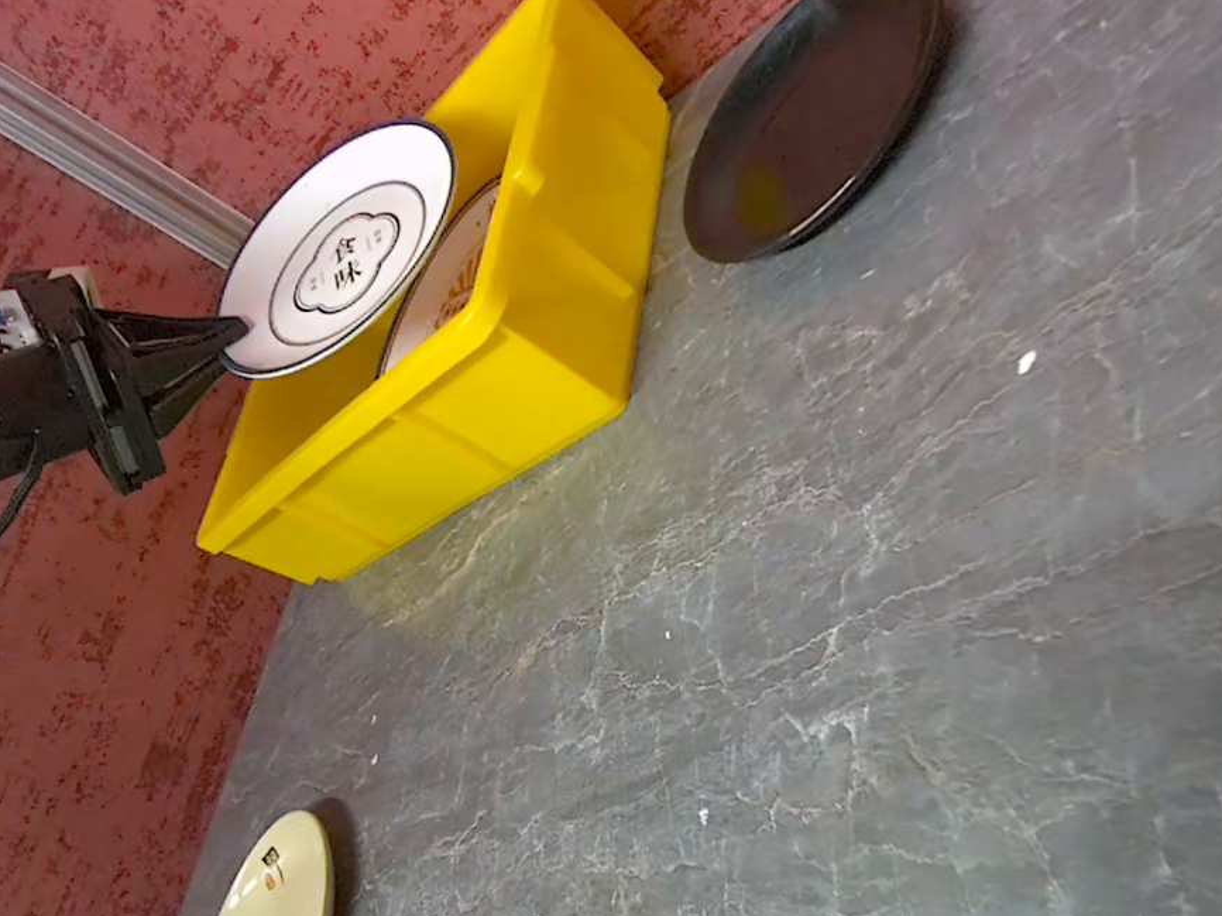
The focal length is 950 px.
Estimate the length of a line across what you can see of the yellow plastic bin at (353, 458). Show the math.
Physical size: about 39.1 cm
Edges: (320, 579), (651, 63)
Size in the image = sqrt((651 - 320)^2 + (579 - 63)^2) = 613 px
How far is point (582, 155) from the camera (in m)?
0.500
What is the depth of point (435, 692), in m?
0.531
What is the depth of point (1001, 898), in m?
0.251
